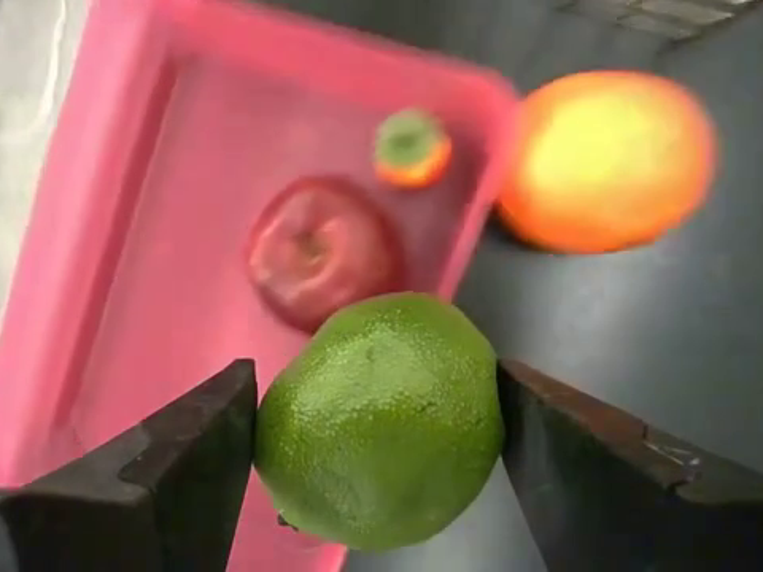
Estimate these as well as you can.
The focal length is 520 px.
| TCP correction for the apple at (325, 253) | 0.5 inches left; 0.1 inches up. |
| end effector lateral offset to the pink bin at (158, 239) | 4.2 inches left. |
| fingertip plane to the apple at (325, 253) | 3.5 inches. |
| the pink bin at (158, 239) observed depth | 11.3 inches. |
